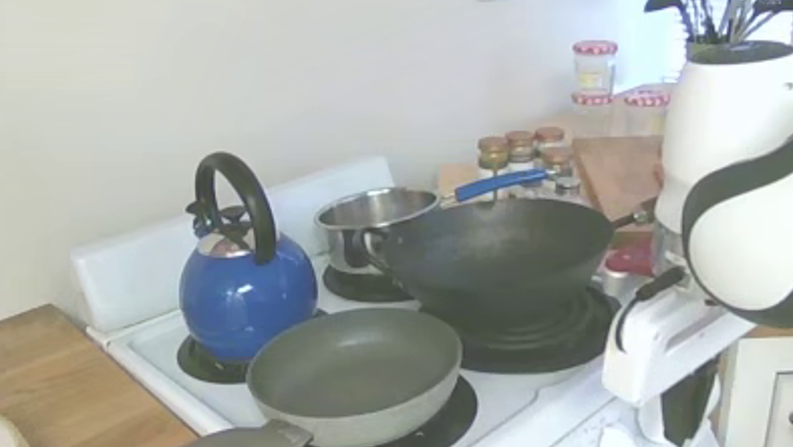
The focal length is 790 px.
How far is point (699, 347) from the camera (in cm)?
61.6
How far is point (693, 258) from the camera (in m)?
0.47
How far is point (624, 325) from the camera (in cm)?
56.6
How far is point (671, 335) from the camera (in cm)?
58.7
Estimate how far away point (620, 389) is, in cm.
59.2
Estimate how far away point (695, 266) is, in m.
0.47
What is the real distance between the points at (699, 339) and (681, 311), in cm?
4.9
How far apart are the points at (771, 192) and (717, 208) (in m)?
0.03
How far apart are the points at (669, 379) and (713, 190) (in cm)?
20.7
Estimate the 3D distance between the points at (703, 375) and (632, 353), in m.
0.12
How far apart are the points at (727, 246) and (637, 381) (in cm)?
17.1
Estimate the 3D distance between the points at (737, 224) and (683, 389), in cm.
25.7
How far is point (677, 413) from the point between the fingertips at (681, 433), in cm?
3.6
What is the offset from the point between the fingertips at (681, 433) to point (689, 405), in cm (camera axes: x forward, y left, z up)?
-3.7, 0.7, 3.3
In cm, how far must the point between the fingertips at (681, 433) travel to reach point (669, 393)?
5.5
